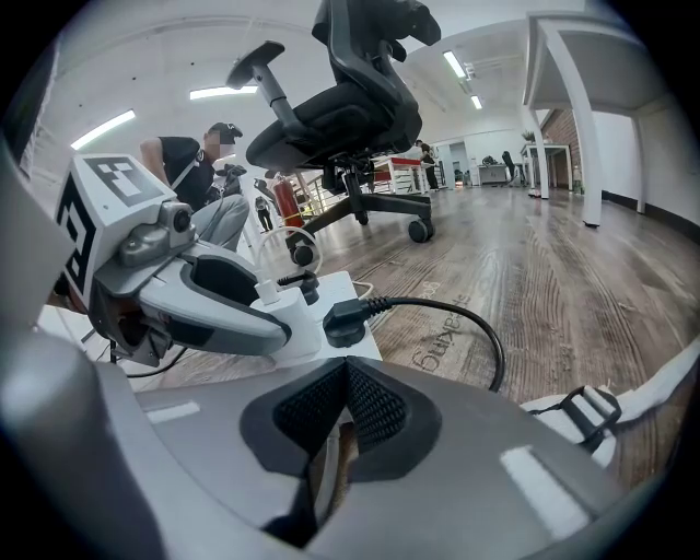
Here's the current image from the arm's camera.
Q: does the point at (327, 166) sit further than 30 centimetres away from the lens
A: yes
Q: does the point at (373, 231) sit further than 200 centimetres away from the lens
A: no
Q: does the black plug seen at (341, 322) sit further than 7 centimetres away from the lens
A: yes
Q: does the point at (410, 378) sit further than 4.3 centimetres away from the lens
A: yes
